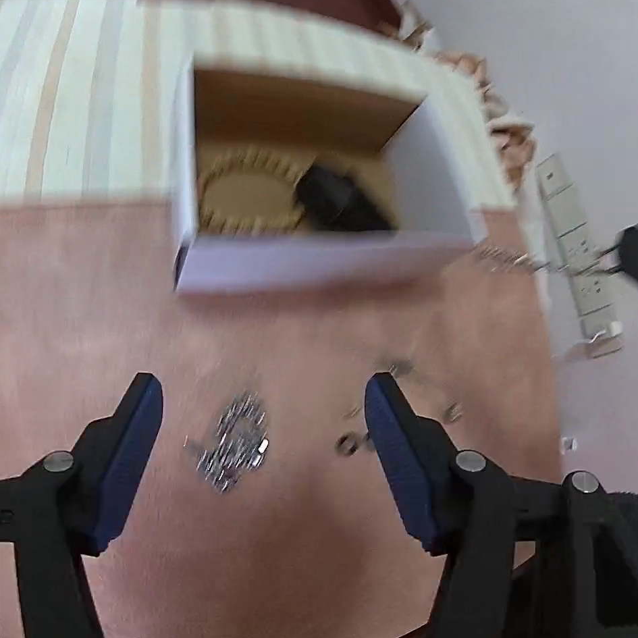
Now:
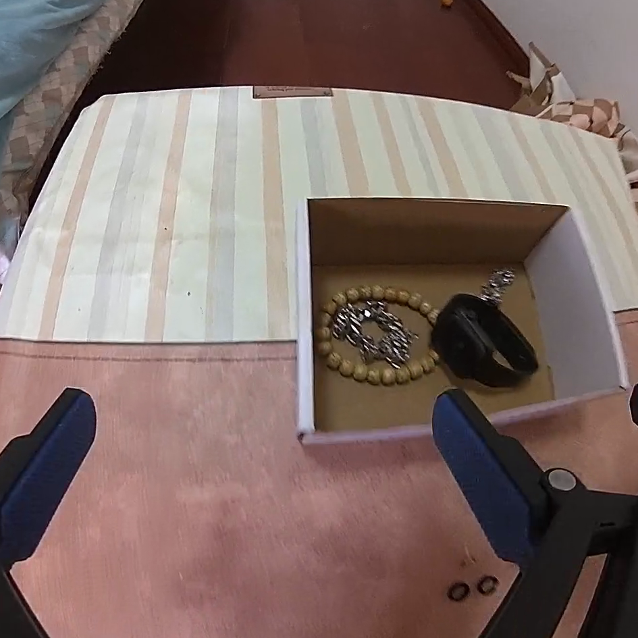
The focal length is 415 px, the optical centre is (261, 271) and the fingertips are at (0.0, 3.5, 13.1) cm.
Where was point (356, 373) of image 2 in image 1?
[228, 221]
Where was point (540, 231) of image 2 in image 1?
[397, 121]
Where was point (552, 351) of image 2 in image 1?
[409, 218]
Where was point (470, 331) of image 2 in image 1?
[333, 184]
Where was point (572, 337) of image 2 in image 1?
[427, 207]
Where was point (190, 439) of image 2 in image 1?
[68, 290]
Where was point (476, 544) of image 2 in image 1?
[356, 395]
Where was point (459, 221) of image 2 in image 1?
[325, 102]
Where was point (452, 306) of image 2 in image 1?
[316, 167]
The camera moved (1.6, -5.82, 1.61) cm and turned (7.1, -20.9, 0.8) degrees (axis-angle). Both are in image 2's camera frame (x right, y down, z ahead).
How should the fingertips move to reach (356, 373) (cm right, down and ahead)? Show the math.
In image 1: (228, 221)
Lens distortion: small
Without the rotation = (228, 221) rotated by (-7.1, 20.9, -0.8) degrees = (382, 272)
Shift in y = 272 − 373 = -101 px
Pixels from centre = 272 − 271 = 1 px
Depth = (focal length × move down − pixels from centre × move ahead) / shift = (415 × (-5.82) − 1 × 1.61) / (-101) = (-2415.3 − 1.61) / (-101) = -2416.91 / (-101) = 23.9 cm
Right of the camera ≈ 5.8 cm
Down from the camera ≈ 6.1 cm
From the fingertips = (right, down, depth) − fingertips = (5.8, 6.1, 23.9) − (0.0, 3.5, 13.1) = (5.8, 2.6, 10.8) cm
Between the fingers? no
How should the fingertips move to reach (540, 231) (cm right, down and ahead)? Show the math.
In image 1: (397, 121)
Lens distortion: too large to triangulate
Depth by eye ≈ 22.9 cm
Right of the camera ≈ 18.5 cm
Down from the camera ≈ -2.6 cm
From the fingertips = (right, down, depth) − fingertips = (18.5, -2.6, 22.9) − (0.0, 3.5, 13.1) = (18.5, -6.1, 9.8) cm
Between the fingers? no
